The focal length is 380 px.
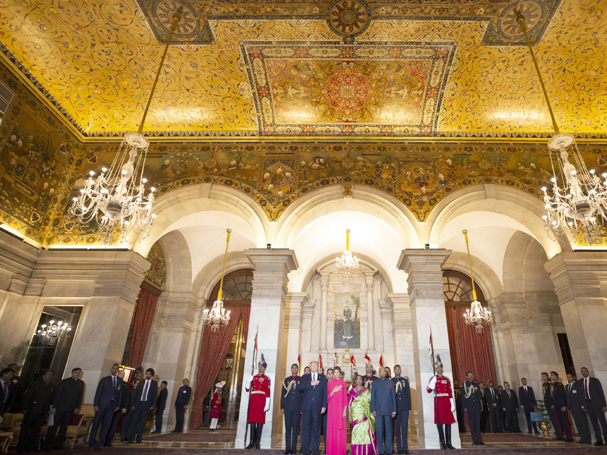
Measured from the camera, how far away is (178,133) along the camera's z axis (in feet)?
29.3

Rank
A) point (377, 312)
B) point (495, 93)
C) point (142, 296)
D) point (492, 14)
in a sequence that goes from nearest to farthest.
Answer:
point (492, 14) → point (495, 93) → point (142, 296) → point (377, 312)

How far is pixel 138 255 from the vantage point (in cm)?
770

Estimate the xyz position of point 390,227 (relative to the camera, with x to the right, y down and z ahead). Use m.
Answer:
(1.91, 0.00, 8.36)

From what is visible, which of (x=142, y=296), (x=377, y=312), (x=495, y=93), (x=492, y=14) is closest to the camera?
(x=492, y=14)

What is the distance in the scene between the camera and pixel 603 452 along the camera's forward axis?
18.0ft

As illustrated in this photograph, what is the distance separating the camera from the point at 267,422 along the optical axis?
21.4 ft

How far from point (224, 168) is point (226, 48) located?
2.48 m

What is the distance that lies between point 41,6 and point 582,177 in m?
10.4

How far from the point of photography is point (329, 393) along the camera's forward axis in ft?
19.4

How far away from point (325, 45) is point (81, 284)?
6563 mm

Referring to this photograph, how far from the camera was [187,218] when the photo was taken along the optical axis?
373 inches

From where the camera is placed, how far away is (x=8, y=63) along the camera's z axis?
6.76 meters

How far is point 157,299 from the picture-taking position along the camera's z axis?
10834mm

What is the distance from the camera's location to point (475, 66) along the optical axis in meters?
7.41

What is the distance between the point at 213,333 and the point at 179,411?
2408 millimetres

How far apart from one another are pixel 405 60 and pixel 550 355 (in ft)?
27.6

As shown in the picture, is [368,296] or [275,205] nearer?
[275,205]

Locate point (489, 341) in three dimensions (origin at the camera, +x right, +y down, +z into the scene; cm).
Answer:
(549, 337, 1134)

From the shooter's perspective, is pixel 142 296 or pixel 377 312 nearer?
pixel 142 296

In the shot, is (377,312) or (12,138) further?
(377,312)

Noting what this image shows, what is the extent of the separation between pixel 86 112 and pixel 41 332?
4634 mm

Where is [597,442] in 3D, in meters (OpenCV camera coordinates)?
(4.73, 3.46, 6.19)
